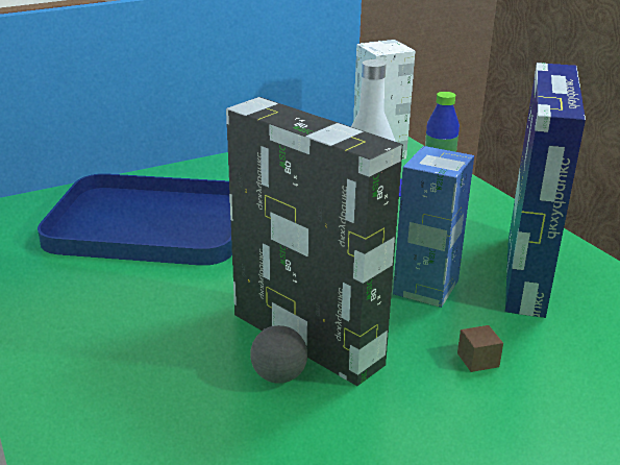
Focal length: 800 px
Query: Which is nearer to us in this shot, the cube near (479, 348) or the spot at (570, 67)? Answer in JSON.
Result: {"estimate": "cube near (479, 348)"}
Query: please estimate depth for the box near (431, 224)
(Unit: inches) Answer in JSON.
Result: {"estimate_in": 40.3}
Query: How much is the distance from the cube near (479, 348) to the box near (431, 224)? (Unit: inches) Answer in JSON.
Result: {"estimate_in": 6.8}
